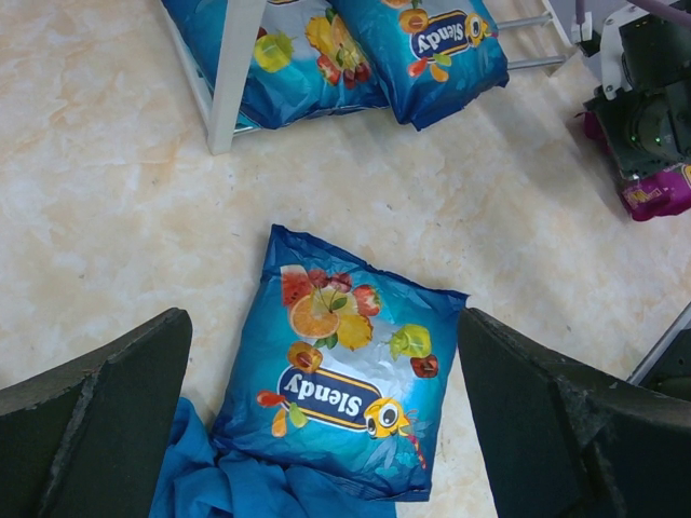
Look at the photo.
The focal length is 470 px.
Depth of the blue bag @ (333, 409) from the viewer? (in inches)

14.1 in

Depth of the teal-blue cloth @ (212, 485) from the viewer? (in inches)

12.4 in

Is the blue bag @ (333, 409) more than 4 in wide, edge to edge? (yes/no)

yes

How far does the teal-blue cloth @ (212, 485) sit from the blue bag @ (333, 409)? (in inches)

4.0 in

